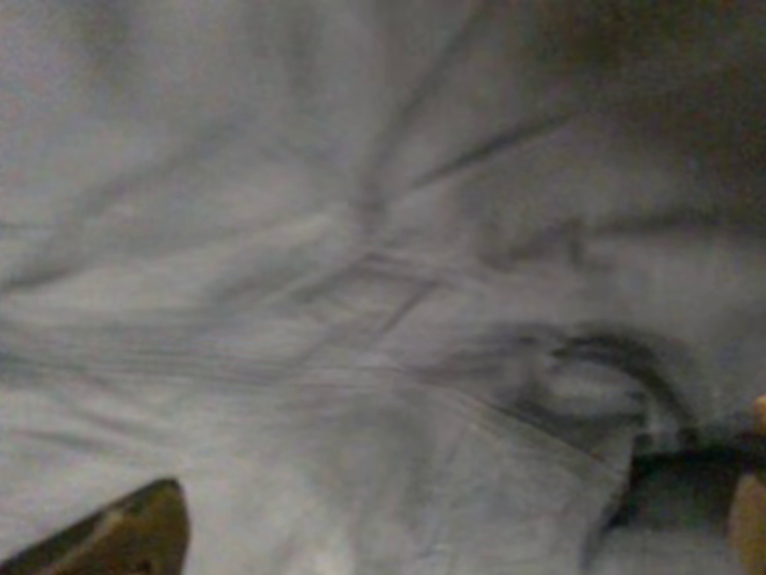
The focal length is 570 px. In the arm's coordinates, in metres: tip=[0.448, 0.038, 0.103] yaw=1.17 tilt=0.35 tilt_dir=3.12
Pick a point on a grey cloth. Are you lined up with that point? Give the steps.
Grey cloth: at (274, 211)
Going straight down, the gripper lands at: (499, 378)
Error right in the picture ≈ -0.083 m
Error up in the picture ≈ 0.060 m
Picture right, in the arm's axes = (cos(yaw), sin(yaw)) = (cos(1.17), sin(1.17)) = (0.390, 0.921)
Picture up, in the arm's axes = (-sin(yaw), cos(yaw)) = (-0.921, 0.390)
Move = error right × picture right + error up × picture up = -0.083 × (0.390, 0.921) + 0.060 × (-0.921, 0.390) = (-0.088, -0.053) m
Goal = tip + move = (0.448, 0.038) + (-0.088, -0.053) = (0.360, -0.015) m
Distance to move = √((-0.088)² + (-0.053)²) = 0.103 m
Lined up (within 0.02 m)? 0.103 ≥ 0.02, so no
